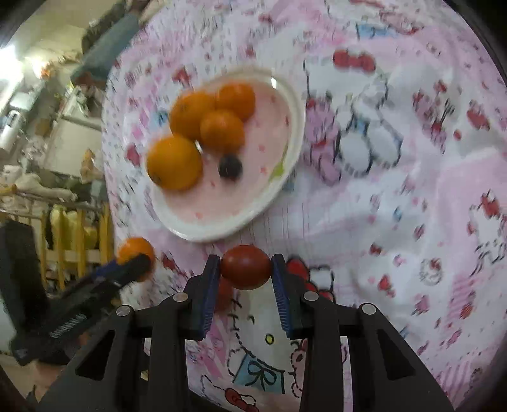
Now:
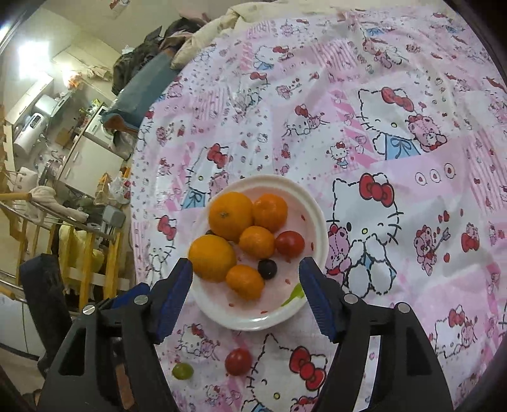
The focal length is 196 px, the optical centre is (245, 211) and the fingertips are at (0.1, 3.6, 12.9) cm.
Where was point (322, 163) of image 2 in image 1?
[289, 51]
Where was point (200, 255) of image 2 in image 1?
[159, 159]
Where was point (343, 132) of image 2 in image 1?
[310, 26]
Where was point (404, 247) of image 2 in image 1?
[403, 111]
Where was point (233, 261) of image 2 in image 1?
[199, 164]
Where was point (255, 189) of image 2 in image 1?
[219, 86]
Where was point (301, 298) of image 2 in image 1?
[282, 175]
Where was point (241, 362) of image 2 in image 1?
[219, 297]
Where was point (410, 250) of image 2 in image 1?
[411, 116]
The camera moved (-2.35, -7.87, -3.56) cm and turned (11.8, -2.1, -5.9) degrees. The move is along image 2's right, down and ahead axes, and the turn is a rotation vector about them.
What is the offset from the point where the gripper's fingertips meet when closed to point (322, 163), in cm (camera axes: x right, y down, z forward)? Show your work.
In image 1: (289, 51)
Lens distortion: too large to triangulate
Depth by eye ≈ 22.9 cm
Right of the camera ≈ 9.7 cm
Down from the camera ≈ -6.1 cm
Offset = (right, down, depth) - fingertips = (9.7, -6.1, 22.9) - (0.1, 3.6, 12.9) = (9.6, -9.7, 10.0) cm
Is that point where the fingertips would close? no
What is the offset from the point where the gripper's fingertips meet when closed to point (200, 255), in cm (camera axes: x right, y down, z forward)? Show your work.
In image 1: (159, 159)
Lens distortion: too large to triangulate
Depth by eye ≈ 22.1 cm
Right of the camera ≈ -5.3 cm
Down from the camera ≈ 5.2 cm
Offset = (right, down, depth) - fingertips = (-5.3, 5.2, 22.1) - (0.1, 3.6, 12.9) = (-5.4, 1.6, 9.2) cm
Is that point where the fingertips would close? no
